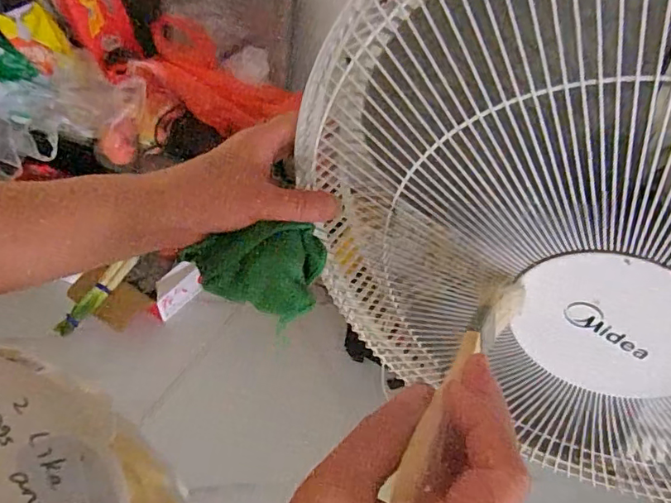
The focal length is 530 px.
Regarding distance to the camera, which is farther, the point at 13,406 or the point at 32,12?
the point at 32,12

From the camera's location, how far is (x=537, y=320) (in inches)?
12.28

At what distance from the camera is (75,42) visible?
57.01 inches

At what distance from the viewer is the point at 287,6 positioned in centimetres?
138.8

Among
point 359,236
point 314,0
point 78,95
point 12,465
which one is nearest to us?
point 12,465

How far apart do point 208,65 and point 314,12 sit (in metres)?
0.320

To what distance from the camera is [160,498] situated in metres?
0.390

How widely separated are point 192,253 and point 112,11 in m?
1.334

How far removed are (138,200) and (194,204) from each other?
35 millimetres

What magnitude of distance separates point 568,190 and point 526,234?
33 millimetres

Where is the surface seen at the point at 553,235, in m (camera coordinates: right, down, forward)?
(0.117, -0.009, 0.281)

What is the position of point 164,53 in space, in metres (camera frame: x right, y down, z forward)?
(-0.457, -0.528, 1.422)

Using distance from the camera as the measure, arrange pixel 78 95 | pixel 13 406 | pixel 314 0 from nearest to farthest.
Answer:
pixel 13 406 → pixel 314 0 → pixel 78 95

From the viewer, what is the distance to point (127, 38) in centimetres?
145.4

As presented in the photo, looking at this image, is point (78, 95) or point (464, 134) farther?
point (78, 95)

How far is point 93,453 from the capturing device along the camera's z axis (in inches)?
12.10

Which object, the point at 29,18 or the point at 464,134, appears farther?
the point at 29,18

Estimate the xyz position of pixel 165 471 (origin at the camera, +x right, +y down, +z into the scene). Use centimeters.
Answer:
(-13.5, 17.5, 41.4)

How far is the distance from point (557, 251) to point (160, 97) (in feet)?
4.514

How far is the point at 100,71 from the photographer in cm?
146.9

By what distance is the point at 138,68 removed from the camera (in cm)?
139.6

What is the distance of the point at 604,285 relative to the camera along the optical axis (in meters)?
0.277

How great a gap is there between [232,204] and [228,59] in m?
1.225
